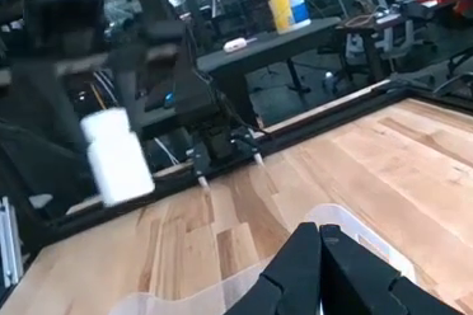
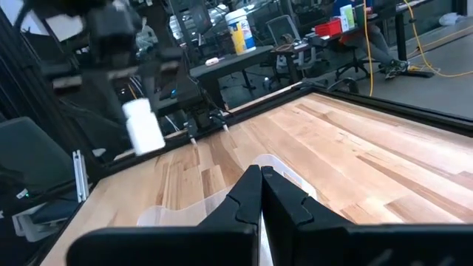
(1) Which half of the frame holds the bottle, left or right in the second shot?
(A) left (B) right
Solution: (A)
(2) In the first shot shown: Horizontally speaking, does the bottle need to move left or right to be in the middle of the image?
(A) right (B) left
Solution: (A)
